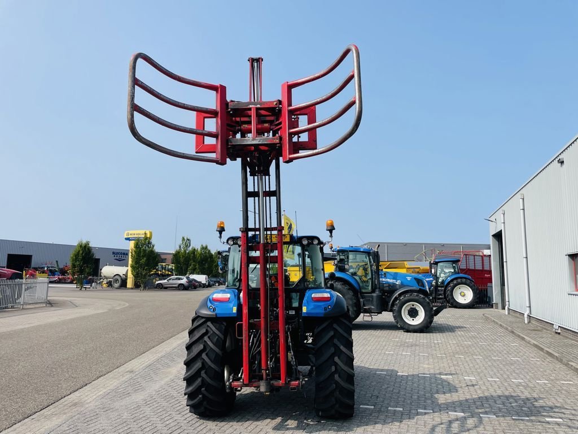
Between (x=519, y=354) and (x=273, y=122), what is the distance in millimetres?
7983

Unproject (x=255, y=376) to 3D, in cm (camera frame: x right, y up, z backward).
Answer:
(-37, -177, -509)

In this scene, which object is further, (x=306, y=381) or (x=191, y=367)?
(x=306, y=381)

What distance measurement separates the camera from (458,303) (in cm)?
2159

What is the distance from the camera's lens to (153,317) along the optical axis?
56.6 ft

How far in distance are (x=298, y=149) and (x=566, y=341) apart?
9.60 meters

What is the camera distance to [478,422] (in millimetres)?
5098

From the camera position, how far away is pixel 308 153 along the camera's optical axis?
13.4 ft

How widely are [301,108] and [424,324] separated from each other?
1021cm

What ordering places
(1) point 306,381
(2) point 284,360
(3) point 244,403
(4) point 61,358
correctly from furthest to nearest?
(4) point 61,358, (1) point 306,381, (3) point 244,403, (2) point 284,360

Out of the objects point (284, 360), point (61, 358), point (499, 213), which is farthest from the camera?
point (499, 213)

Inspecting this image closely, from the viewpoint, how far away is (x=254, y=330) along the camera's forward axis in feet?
17.2

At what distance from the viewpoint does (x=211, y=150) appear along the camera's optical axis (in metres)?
4.53

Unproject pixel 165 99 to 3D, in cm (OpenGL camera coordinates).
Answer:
(-112, 106, -414)

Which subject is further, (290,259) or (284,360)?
(290,259)

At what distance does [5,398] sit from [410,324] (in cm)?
1006

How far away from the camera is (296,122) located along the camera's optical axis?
4.55 m

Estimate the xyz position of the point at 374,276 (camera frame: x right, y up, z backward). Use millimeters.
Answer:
(2570, -1790, -13758)

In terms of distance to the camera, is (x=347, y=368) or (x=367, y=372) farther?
(x=367, y=372)

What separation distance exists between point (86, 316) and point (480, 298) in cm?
1866

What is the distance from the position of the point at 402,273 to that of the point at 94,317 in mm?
11229

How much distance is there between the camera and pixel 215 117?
458 centimetres

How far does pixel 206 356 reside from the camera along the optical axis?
511cm
